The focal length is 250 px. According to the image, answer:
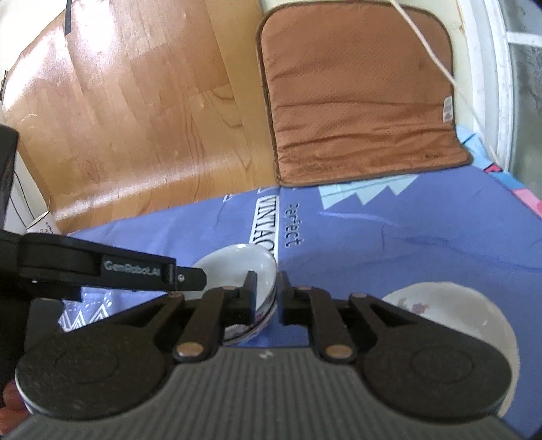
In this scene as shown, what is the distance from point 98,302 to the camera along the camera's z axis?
10.34 inches

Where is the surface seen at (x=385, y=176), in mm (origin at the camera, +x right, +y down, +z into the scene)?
(184, -64, 354)

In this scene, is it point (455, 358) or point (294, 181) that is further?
point (294, 181)

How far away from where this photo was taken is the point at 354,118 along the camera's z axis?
0.398m

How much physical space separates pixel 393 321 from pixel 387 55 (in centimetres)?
43.5

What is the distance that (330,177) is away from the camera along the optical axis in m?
0.386

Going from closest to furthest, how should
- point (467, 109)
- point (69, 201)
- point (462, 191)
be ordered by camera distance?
point (462, 191), point (467, 109), point (69, 201)

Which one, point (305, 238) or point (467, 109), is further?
point (467, 109)

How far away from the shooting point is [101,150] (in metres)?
0.479

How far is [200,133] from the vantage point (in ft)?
1.490

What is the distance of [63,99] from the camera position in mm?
400

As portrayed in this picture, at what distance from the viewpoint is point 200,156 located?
1.573 feet

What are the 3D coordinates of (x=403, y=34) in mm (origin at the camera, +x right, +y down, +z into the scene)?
(237, -315, 298)

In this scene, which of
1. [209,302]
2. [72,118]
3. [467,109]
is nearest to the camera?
[209,302]

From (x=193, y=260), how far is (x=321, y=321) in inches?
9.73

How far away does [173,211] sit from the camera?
0.447m

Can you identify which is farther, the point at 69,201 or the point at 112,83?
the point at 69,201

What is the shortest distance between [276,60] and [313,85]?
0.075 metres

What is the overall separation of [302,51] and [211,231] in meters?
0.320

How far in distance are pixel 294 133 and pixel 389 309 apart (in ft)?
1.290

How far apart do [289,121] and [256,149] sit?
86mm

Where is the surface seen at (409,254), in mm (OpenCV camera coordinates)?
(133, 34, 205)

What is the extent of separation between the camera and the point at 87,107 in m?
0.419
